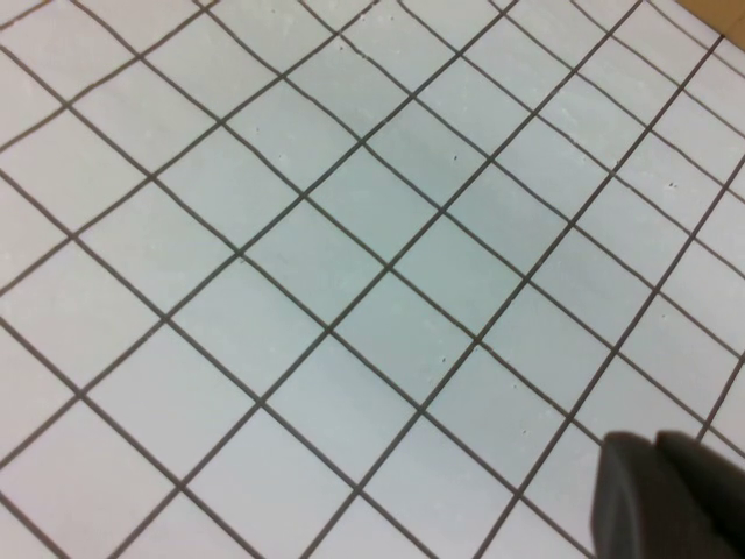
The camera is 26 cm above the countertop.
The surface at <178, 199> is 0 cm above the countertop.
